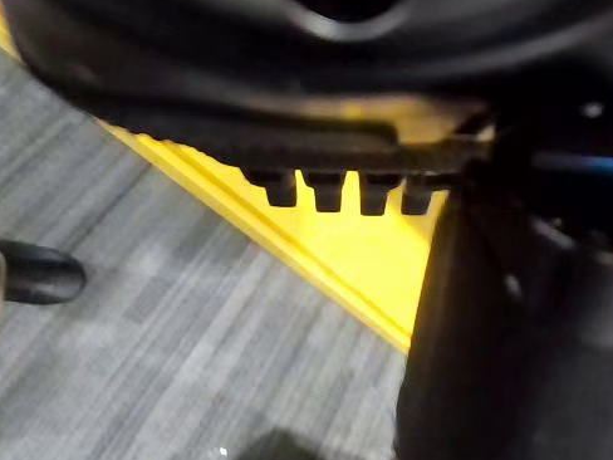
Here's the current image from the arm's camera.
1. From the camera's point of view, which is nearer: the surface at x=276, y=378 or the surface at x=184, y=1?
Closer: the surface at x=184, y=1
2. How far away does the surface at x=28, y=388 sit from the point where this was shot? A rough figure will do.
Its depth is about 56 cm.
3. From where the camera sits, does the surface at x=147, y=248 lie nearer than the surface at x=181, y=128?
no
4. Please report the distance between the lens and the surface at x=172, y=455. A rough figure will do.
Close to 63 cm.
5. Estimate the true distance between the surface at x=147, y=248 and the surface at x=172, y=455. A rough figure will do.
approx 33 cm
